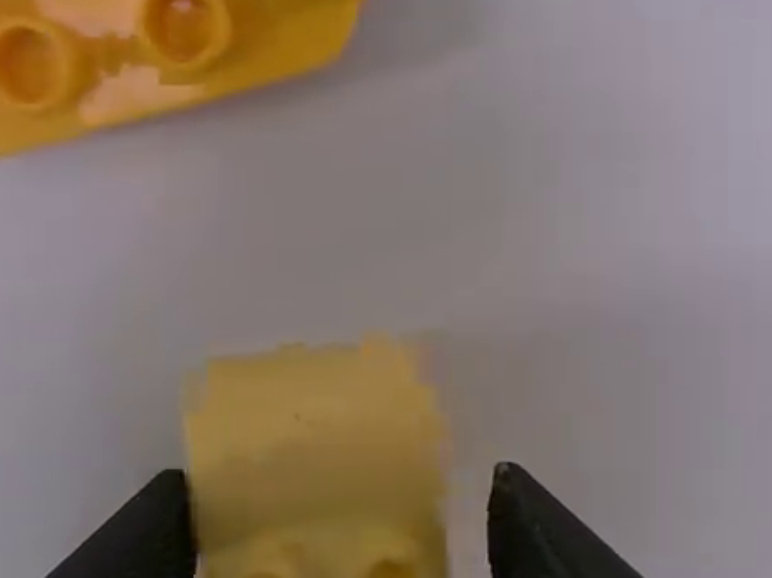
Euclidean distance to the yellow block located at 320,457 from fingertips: 1.6 centimeters.
